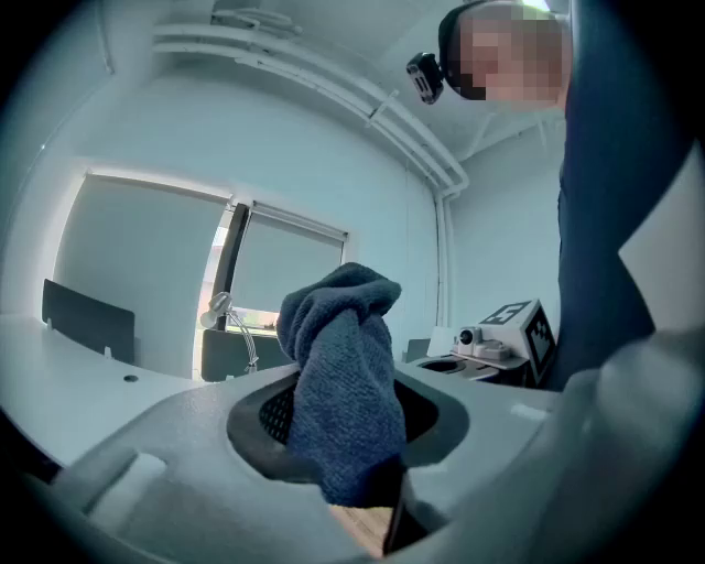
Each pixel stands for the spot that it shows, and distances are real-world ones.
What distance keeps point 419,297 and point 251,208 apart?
151.7 cm

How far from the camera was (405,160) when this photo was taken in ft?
5.231

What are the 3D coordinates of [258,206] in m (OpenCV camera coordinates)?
(-0.604, -0.476, 0.945)

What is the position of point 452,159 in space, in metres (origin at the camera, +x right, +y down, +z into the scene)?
(1.089, -1.307, 1.400)

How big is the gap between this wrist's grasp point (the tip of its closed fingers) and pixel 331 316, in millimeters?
46

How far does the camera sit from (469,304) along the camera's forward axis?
1565 millimetres

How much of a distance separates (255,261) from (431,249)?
165.9 centimetres

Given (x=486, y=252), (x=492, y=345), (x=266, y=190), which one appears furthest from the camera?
(x=486, y=252)

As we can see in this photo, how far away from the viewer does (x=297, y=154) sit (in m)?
0.963

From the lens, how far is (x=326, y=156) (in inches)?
42.87

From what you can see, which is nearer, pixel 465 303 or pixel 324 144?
pixel 324 144

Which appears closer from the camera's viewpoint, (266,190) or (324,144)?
(266,190)

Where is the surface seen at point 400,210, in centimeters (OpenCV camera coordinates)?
(46.1, -65.0, 146.7)

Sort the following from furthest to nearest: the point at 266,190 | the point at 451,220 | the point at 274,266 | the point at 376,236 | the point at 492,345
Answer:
the point at 451,220
the point at 376,236
the point at 274,266
the point at 266,190
the point at 492,345

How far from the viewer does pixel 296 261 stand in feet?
3.583

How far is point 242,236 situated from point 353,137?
1.310 metres

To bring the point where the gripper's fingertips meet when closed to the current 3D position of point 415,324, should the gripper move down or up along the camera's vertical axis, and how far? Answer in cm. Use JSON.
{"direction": "down", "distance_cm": 35.0}

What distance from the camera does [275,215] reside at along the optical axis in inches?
39.79

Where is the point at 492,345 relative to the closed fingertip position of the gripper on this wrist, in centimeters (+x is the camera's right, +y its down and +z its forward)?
(13.5, 1.3, 2.2)

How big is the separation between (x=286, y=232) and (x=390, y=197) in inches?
38.31

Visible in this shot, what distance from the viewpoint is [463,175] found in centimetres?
155.7

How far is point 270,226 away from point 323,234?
37.7cm

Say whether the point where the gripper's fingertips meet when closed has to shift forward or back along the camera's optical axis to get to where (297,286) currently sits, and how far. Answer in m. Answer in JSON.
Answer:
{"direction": "forward", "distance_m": 0.969}

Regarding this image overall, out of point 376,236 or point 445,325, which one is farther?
point 445,325

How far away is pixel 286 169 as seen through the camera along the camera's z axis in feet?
3.005

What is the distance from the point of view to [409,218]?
1.533m

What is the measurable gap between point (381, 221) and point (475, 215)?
1285 mm
